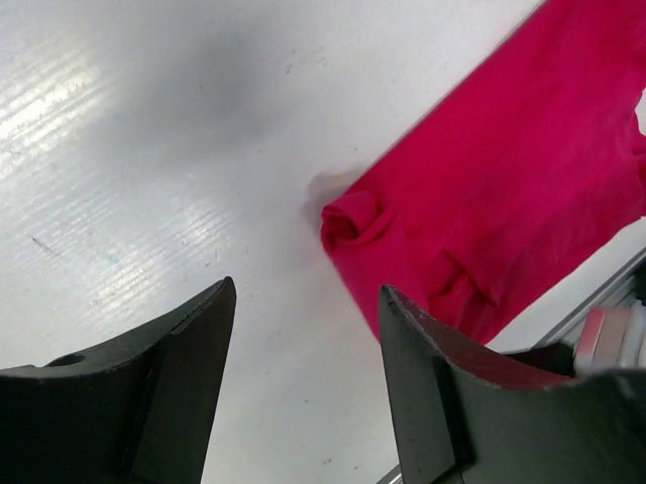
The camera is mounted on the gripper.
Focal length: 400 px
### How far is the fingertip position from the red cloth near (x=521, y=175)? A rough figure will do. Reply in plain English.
Looks like 25 cm.

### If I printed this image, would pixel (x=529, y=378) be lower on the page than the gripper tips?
Yes.

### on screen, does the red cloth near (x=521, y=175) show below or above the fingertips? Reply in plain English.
The red cloth near (x=521, y=175) appears above the fingertips in the photo.

